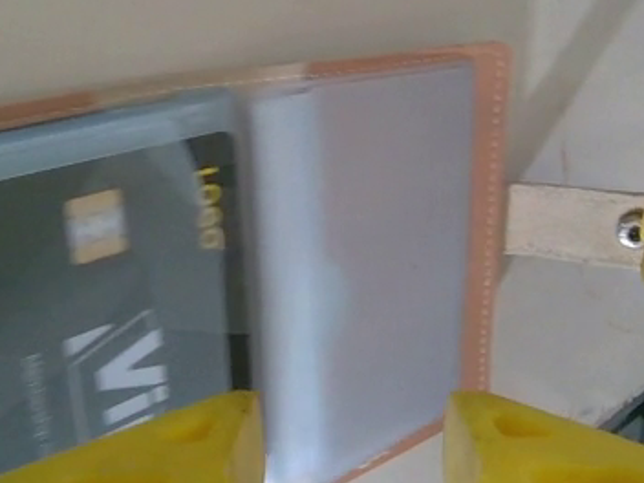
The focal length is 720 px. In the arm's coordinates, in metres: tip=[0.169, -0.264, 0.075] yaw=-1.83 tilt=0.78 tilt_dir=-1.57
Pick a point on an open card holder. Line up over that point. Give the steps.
Open card holder: pixel (478, 196)
Spot straight below the gripper: (167, 309)
Offset right in the image ~ 0.090 m
Offset up in the image ~ 0.001 m
Image right, in the arm's axes = (cos(yaw), sin(yaw)) = (cos(-1.83), sin(-1.83)) = (-0.256, -0.967)
Image up, in the arm's axes = (-sin(yaw), cos(yaw)) = (0.967, -0.256)
Move = offset right * image right + offset up * image up = 0.090 * (-0.256, -0.967) + 0.001 * (0.967, -0.256) = (-0.022, -0.087) m
Goal = tip + move = (0.169, -0.264) + (-0.022, -0.087) = (0.147, -0.351) m
Distance to move = sqrt((-0.022)**2 + (-0.087)**2) = 0.090 m
Lined up to begin with (within 0.02 m)? 0.090 >= 0.02, so no
